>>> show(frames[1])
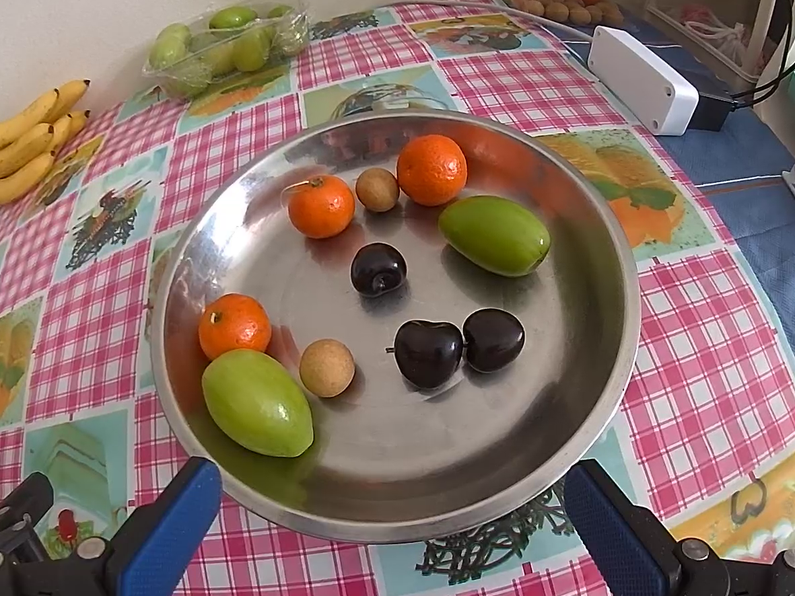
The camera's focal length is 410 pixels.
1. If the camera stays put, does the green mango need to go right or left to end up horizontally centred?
right
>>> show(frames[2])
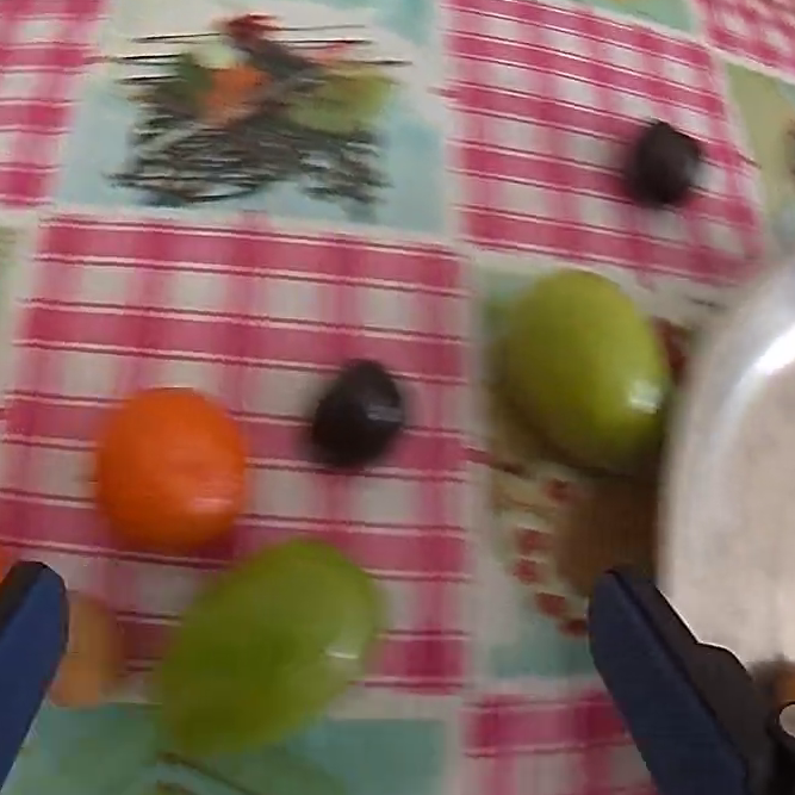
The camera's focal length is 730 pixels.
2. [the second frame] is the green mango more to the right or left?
left
